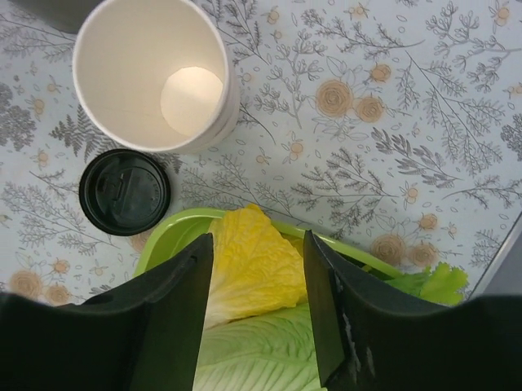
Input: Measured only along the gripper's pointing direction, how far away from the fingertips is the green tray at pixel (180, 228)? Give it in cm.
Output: It's 9.4 centimeters.
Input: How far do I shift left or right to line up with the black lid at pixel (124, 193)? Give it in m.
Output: For the black lid at pixel (124, 193): 0.149 meters to the left.
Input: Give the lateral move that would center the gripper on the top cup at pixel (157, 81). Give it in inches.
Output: Maybe 3.4 inches to the left.
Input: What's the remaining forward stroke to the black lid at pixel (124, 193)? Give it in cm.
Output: Around 14.8 centimeters to go.
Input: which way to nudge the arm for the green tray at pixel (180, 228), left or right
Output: Pretty sure it's left.
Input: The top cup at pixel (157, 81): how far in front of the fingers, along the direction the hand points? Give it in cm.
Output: Estimated 16.3 centimeters.
